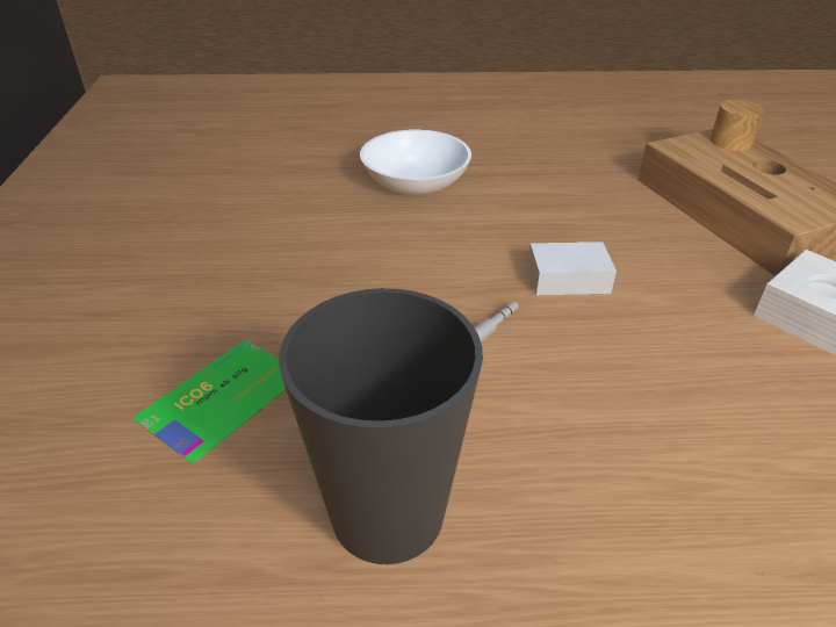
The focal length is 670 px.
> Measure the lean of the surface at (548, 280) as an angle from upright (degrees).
0
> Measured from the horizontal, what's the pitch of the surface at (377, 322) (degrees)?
84
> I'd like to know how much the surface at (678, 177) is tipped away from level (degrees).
90
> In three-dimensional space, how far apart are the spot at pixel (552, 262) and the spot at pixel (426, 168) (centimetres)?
19.4
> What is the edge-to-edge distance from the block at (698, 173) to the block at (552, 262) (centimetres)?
11.2
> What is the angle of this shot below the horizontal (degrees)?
40
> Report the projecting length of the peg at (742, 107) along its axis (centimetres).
3.2
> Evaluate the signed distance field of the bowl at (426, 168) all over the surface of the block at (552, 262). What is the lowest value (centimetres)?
10.6
